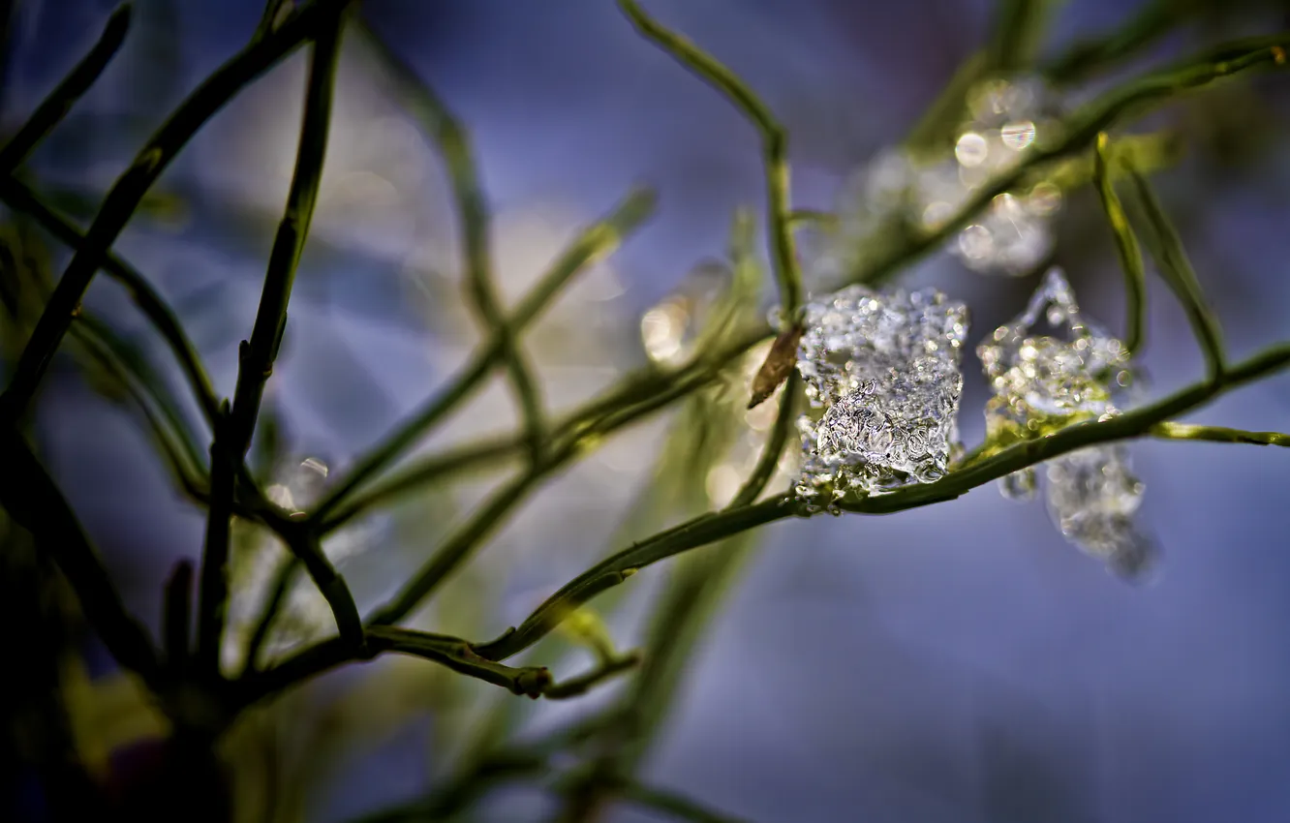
| distance from the branch at (260, 371) to the point at (1117, 498) (inches) | 3 |
| distance from camera to the branch at (260, 371) (inches) | 3 |
| lens-to-point at (230, 435) distance (inches) | 3 |
| measured depth of the point at (10, 673) (inches) | 5 |
